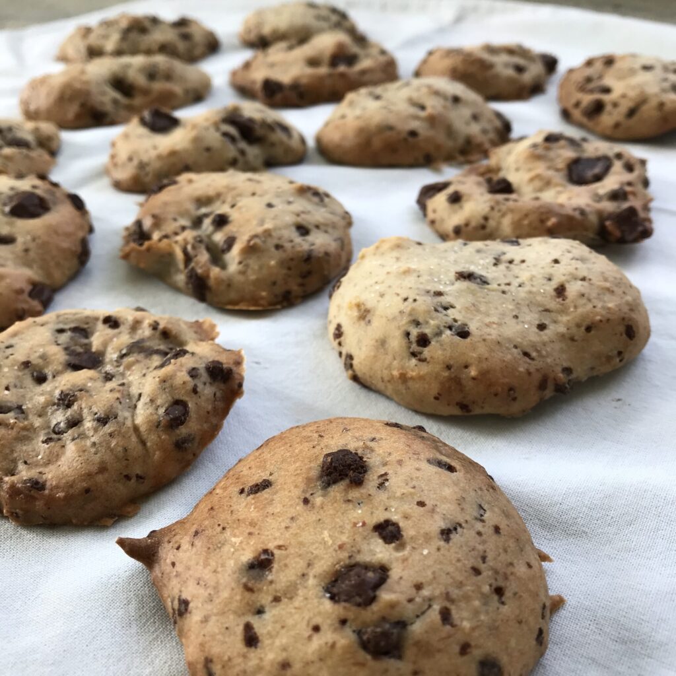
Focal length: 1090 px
Question: Estimate the distance that separates the chocolate chip at (356, 584) and the irregular shaped cookie at (482, 321). Tell me briefly.
Answer: Just about 7.6 cm.

Question: what is distance between the spot at (187, 165) and the spot at (620, 343)
Tell me briefly.
Answer: About 13.7 cm.

Question: Find the depth of the chocolate chip at (356, 584). Answer in a sentence.
Answer: The chocolate chip at (356, 584) sits about 17.6 cm away.

Question: From the viewpoint of this shot, is the irregular shaped cookie at (482, 321) under 50 cm away? Return a boolean.
Answer: True

Question: Determine the distance from the spot at (589, 459) to the spot at (121, 368). Tell me briefly.
Answer: Somewhere around 9.9 cm.

